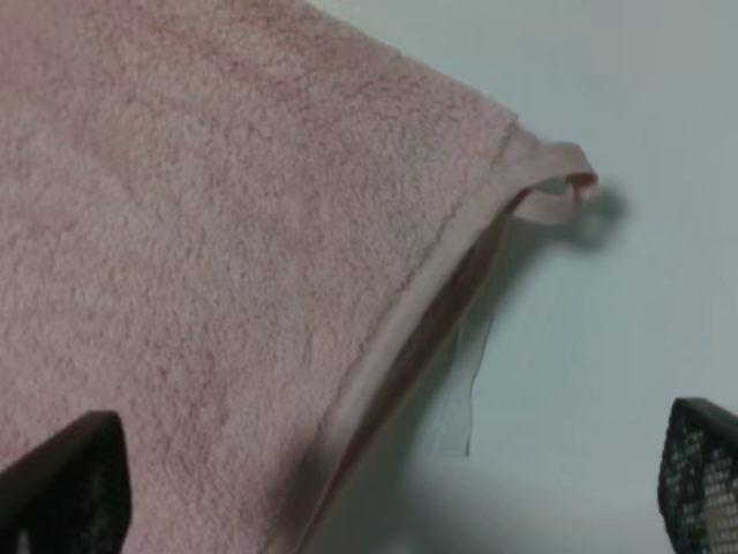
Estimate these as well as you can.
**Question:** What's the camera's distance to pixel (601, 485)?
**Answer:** 18.5 centimetres or so.

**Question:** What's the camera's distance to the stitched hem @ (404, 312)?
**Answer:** 16.1 centimetres or so.

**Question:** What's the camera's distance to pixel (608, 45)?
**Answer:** 18.4 centimetres or so.

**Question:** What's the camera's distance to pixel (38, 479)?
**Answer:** 8.6 centimetres or so.

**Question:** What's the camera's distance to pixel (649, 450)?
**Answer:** 18.4 centimetres or so.

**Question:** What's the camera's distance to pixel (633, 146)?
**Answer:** 18.4 centimetres or so.

